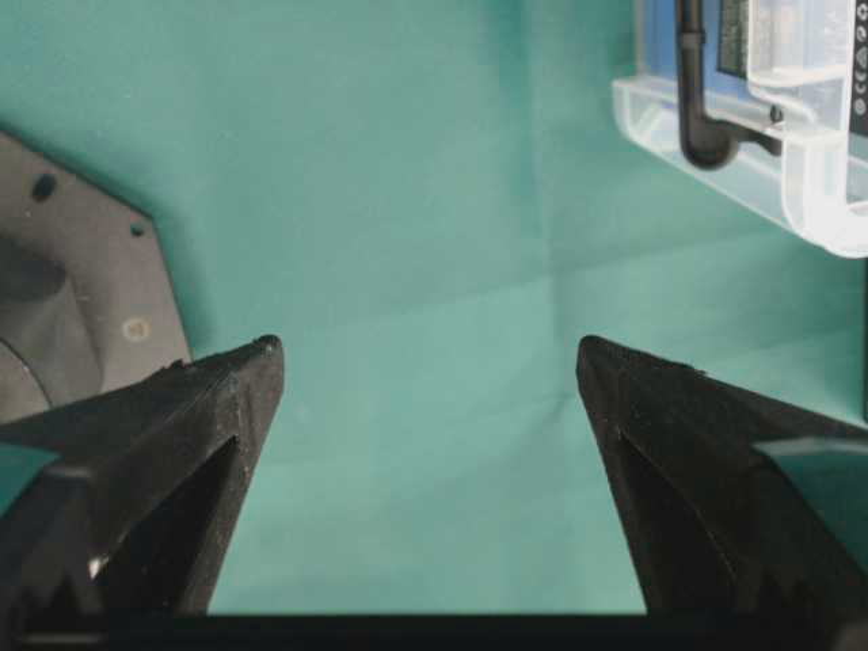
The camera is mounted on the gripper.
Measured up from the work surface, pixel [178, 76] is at 0 millimeters.
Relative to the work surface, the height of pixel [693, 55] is 95 millimeters.
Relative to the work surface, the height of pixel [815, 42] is 158 millimeters.
